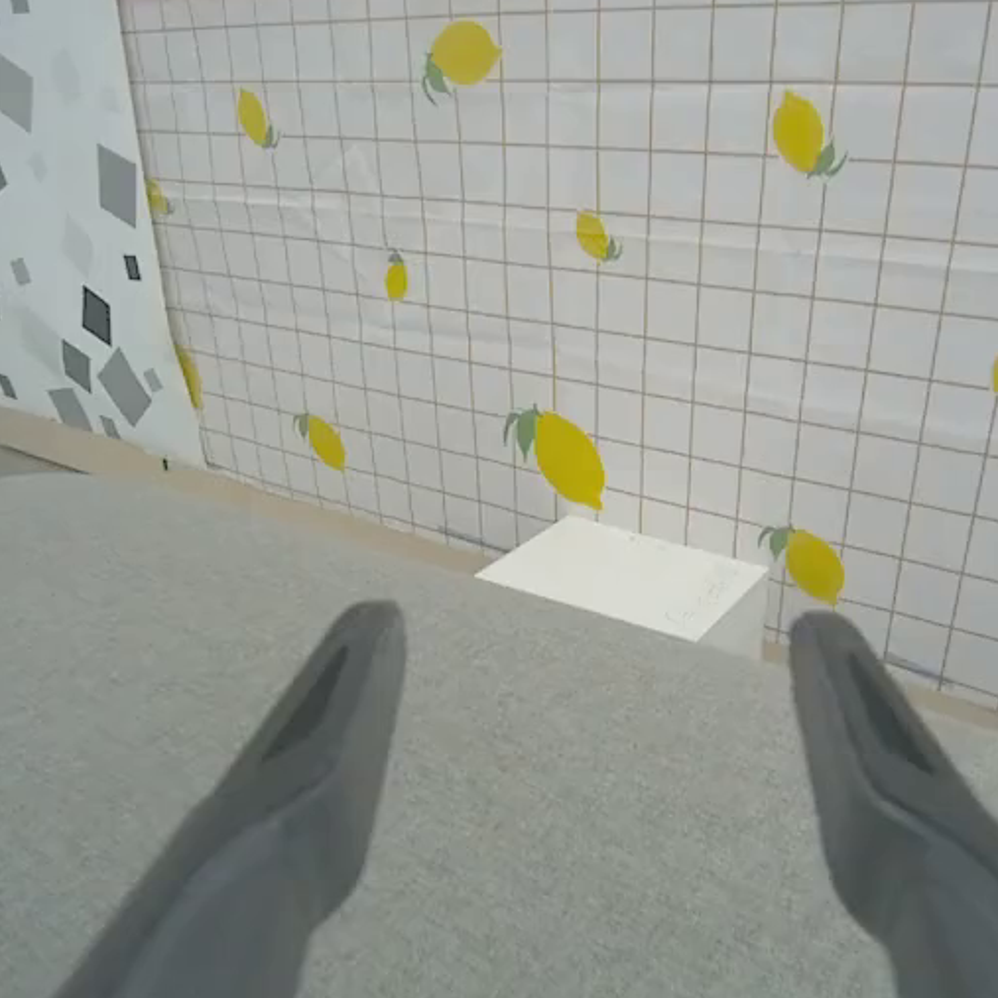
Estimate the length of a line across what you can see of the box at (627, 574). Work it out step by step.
Physical size: about 23.6 cm
Edges: (519, 545), (768, 613)
Size in the image = sqrt((768 - 519)^2 + (613 - 545)^2) = 258 px
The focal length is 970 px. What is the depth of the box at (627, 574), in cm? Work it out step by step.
Depth = focal length * physical size / size in the image = 970 * 23.6 / 258 = 88.7 cm
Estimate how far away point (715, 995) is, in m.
0.204
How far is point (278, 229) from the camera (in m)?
1.044
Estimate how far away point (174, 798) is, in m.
0.263
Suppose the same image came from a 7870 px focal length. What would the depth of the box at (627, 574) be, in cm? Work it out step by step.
Depth = focal length * physical size / size in the image = 7870 * 23.6 / 258 = 719.9 cm
